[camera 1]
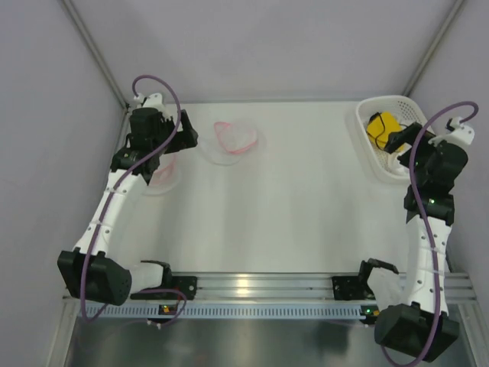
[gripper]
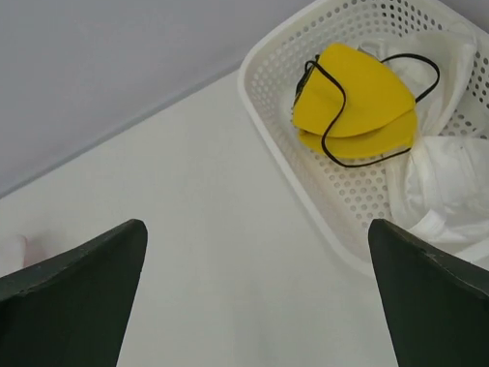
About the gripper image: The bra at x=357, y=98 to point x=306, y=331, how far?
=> 0.269 m
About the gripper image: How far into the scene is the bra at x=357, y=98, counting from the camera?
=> 0.441 m
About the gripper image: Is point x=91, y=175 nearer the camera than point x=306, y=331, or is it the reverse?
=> point x=306, y=331
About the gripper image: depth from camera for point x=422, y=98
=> 0.422 m
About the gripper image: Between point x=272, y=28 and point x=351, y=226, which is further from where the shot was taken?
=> point x=272, y=28
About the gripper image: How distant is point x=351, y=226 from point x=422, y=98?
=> 0.169 m
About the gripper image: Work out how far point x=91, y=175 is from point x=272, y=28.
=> 0.383 m
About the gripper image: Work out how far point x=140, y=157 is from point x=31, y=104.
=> 0.194 m
